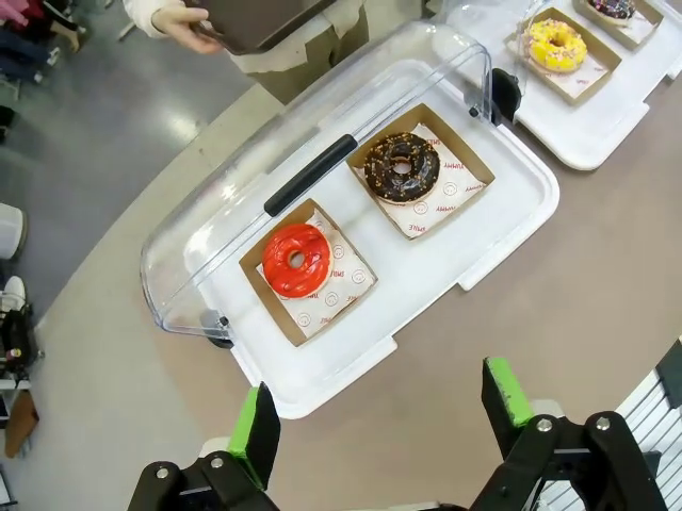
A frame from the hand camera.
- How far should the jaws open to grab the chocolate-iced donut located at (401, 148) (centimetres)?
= 9.0
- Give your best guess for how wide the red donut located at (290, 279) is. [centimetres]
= 8.5
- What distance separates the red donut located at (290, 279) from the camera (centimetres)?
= 45.2
